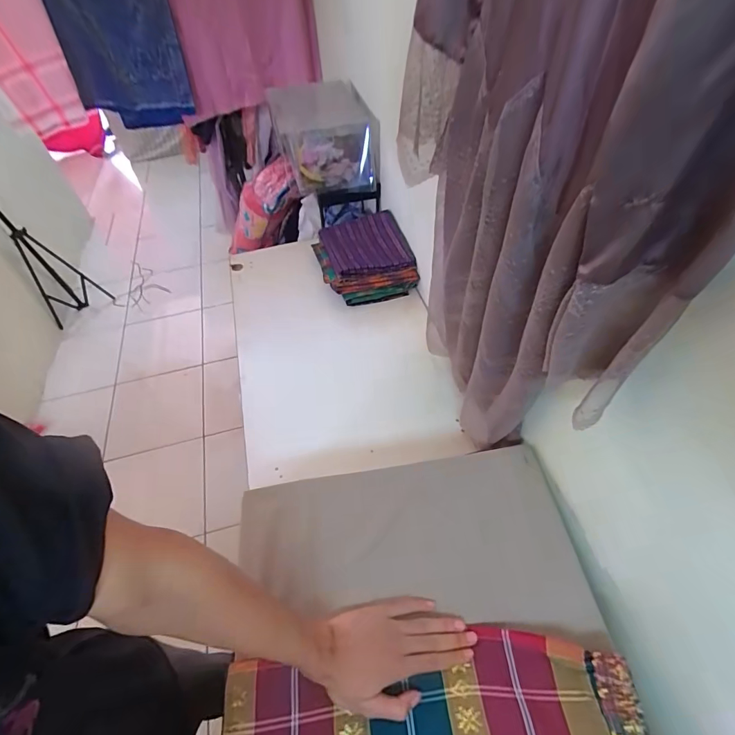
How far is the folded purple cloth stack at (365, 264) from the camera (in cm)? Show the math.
Endpoints: (322, 276), (410, 247)
Actual size ~ 27.7 cm
Size in the image = sqrt((410 - 322)**2 + (276 - 247)**2) = 93 px
Focal length ~ 400 px
Depth = focal length * actual size / size in the image = 400 * 27.7 / 93 = 119.1 cm
